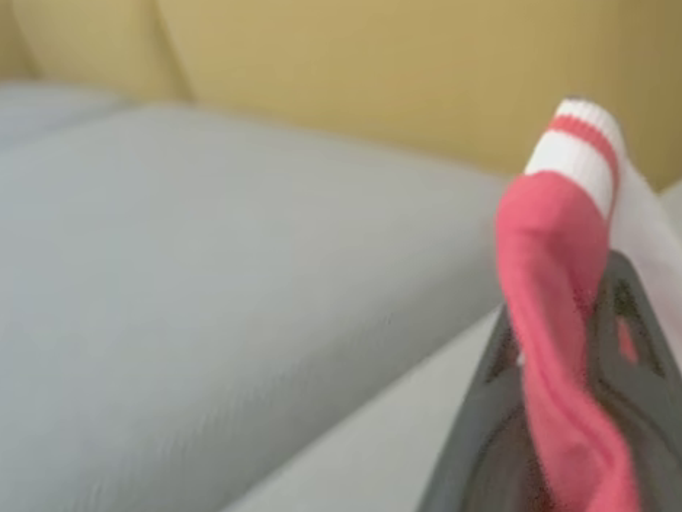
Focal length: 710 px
What depth does the camera see the spot at (167, 70) at, in cm? Just the number.

157.5

What depth does the camera see the spot at (26, 262) at, in cm? Just the number.

76.1

What depth does the camera see the spot at (499, 70) at, in cm? Just the number.

69.4

What depth does the camera see the spot at (342, 191) at, in cm? Just the number.

70.3

What depth does the camera see the spot at (524, 122) at, in cm? Just the number.

69.9

What depth does the camera see the spot at (5, 253) at, in cm? Just the number.

80.5

